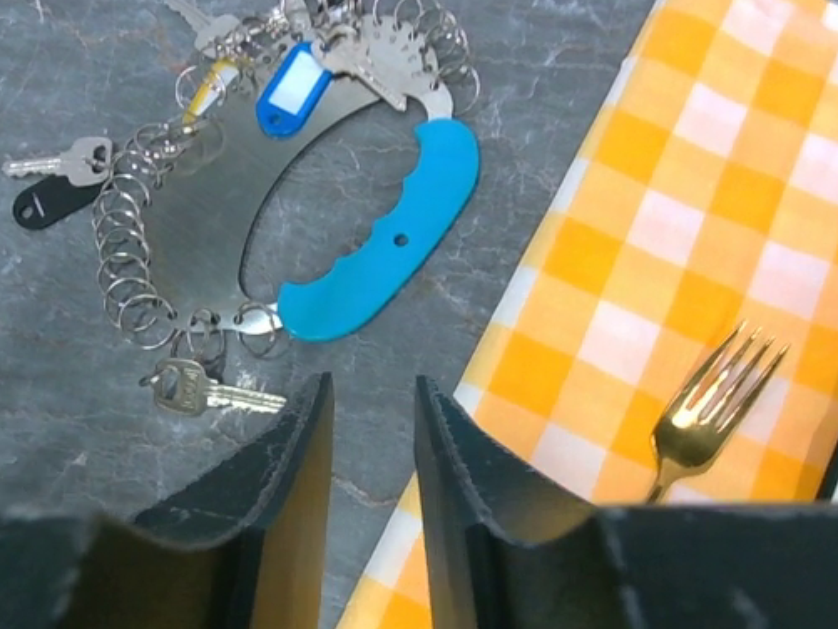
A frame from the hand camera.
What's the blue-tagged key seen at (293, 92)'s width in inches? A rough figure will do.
1 in
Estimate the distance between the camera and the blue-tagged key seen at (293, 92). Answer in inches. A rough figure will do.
12 in
